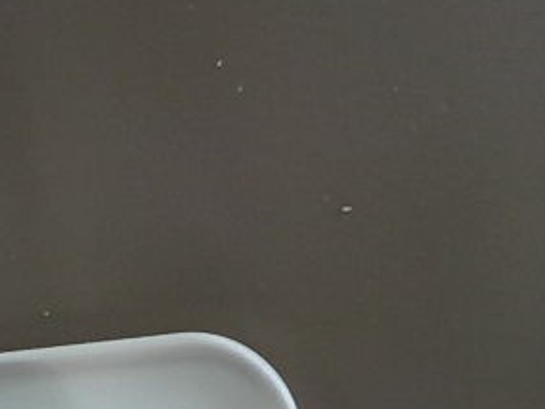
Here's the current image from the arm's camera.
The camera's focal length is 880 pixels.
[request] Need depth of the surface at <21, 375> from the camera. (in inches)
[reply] Depth: 11.8 inches.
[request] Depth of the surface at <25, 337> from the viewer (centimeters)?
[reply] It's roughly 30.1 centimeters from the lens.
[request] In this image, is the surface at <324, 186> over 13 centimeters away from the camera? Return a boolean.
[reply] true
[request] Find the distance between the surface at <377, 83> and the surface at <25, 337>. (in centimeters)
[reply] About 14.6 centimeters apart.
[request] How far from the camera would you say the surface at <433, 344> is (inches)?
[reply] Close to 10.9 inches.
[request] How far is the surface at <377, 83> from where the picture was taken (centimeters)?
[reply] 27.2 centimeters.
